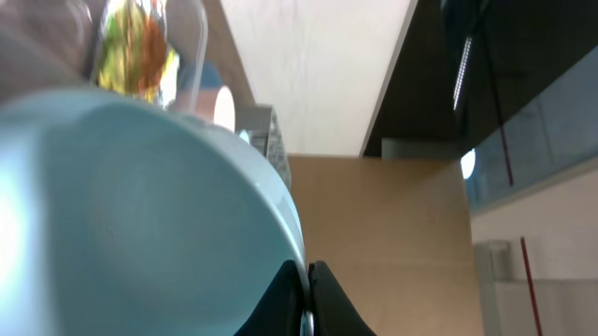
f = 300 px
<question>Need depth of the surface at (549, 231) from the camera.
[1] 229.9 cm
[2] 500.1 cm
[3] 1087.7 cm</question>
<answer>1</answer>
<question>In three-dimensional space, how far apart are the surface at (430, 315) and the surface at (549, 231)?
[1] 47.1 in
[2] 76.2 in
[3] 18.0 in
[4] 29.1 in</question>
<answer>2</answer>
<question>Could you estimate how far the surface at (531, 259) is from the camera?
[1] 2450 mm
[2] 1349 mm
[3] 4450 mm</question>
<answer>1</answer>
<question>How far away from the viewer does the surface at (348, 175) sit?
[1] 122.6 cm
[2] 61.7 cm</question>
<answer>1</answer>
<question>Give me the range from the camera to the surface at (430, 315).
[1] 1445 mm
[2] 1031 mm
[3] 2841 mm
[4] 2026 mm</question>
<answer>2</answer>
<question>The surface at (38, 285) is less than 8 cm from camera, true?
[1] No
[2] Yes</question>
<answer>1</answer>
